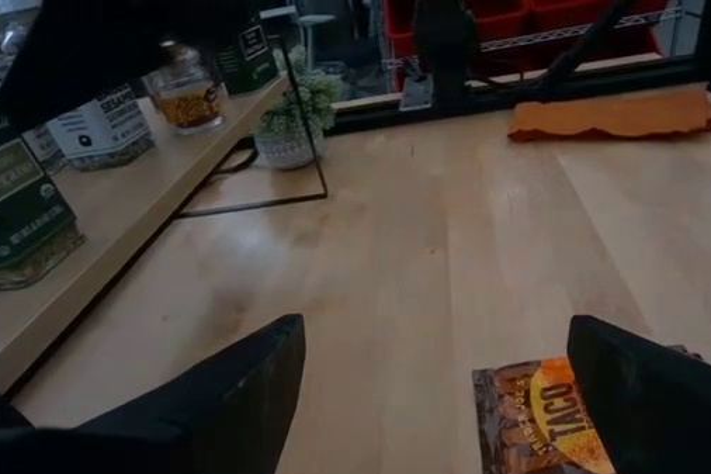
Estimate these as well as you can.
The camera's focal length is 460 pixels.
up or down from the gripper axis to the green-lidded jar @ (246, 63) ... up
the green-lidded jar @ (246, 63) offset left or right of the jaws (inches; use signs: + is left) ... 5.7
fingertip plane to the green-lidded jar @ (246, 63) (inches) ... 13.0
